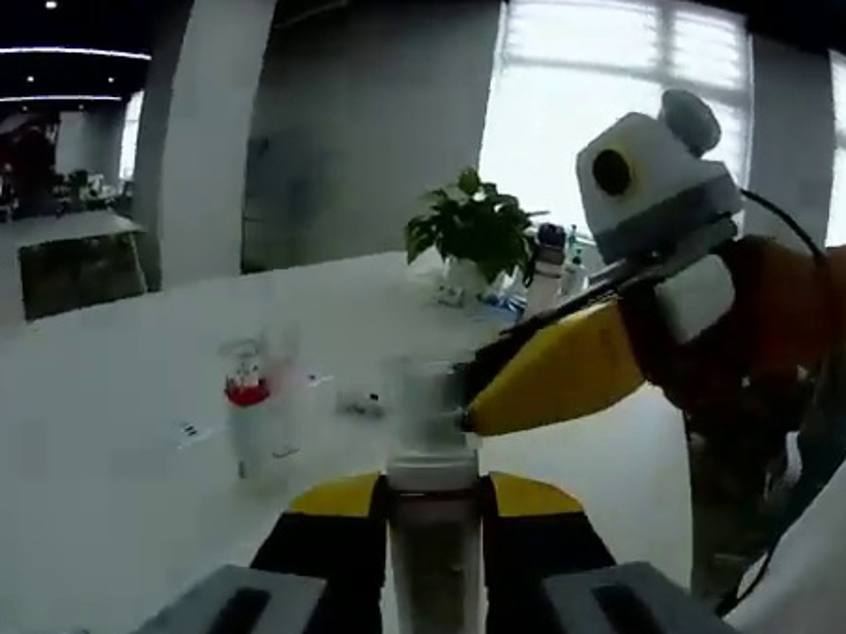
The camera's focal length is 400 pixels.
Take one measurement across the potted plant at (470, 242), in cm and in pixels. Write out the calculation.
Actual span ≈ 28.1 cm
Edges: (447, 275), (504, 195)
Span in pixels = √((504 − 447)² + (275 − 195)²) = 98 px
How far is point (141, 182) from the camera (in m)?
2.189
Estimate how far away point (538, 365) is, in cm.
9.4
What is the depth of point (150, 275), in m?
2.290
